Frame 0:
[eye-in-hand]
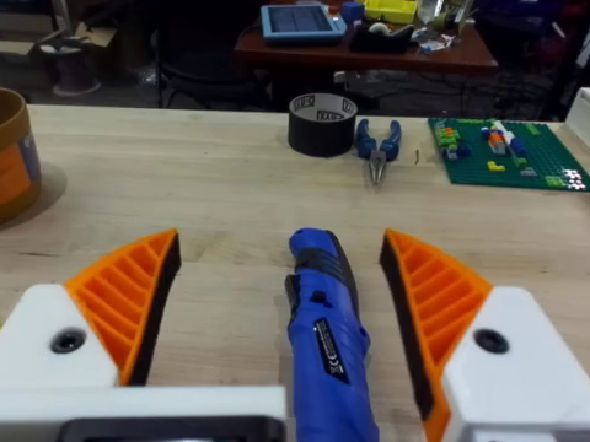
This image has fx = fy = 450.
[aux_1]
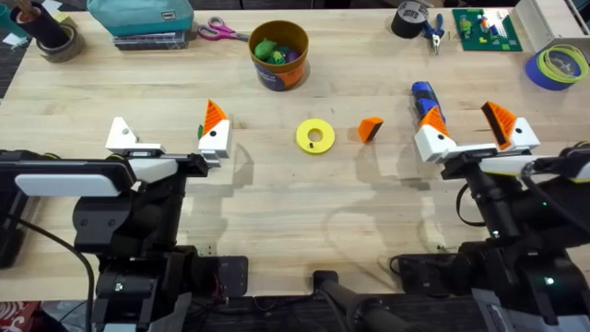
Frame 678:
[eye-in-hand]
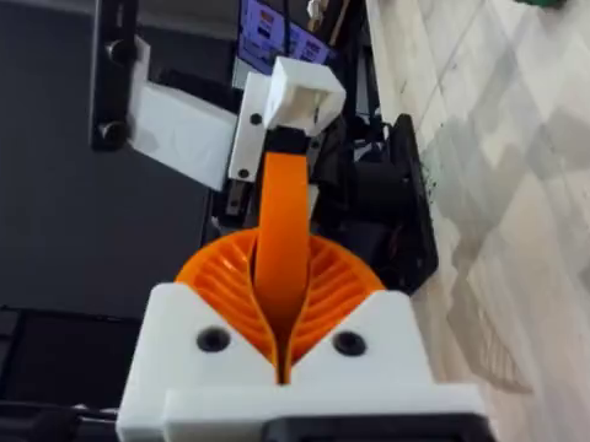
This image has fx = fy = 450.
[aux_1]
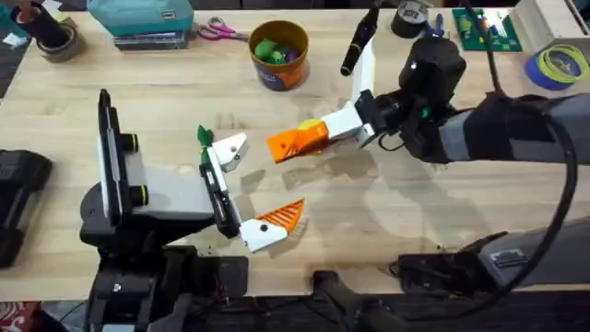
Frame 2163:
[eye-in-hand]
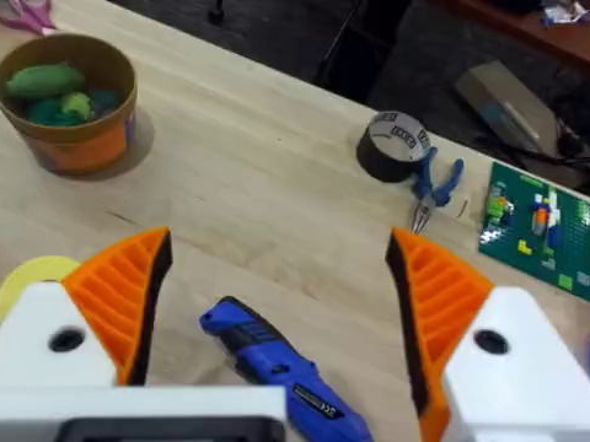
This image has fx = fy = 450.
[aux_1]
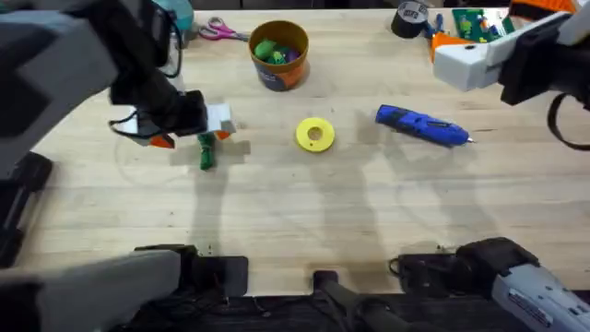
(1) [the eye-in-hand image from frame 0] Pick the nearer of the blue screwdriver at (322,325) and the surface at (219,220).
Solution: The blue screwdriver at (322,325)
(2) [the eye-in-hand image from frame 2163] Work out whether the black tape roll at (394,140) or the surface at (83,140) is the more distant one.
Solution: The black tape roll at (394,140)
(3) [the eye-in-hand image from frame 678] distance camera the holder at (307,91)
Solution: Approximately 0.25 metres
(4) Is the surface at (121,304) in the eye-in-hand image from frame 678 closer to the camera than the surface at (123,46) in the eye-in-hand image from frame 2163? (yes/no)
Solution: No
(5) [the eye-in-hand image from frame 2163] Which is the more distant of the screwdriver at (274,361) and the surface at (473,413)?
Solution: The screwdriver at (274,361)
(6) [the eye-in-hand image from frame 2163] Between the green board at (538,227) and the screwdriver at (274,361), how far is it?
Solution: Approximately 0.42 metres
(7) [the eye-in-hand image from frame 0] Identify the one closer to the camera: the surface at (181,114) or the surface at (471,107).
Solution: The surface at (181,114)
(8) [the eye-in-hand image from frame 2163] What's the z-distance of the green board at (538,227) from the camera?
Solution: Approximately 0.61 metres
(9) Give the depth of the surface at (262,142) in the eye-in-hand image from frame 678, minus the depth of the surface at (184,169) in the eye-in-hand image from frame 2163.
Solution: -0.24 metres
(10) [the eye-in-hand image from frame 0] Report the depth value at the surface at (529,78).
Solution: Approximately 3.21 metres
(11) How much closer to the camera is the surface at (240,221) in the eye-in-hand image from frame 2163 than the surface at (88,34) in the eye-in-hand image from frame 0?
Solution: 2.41 metres
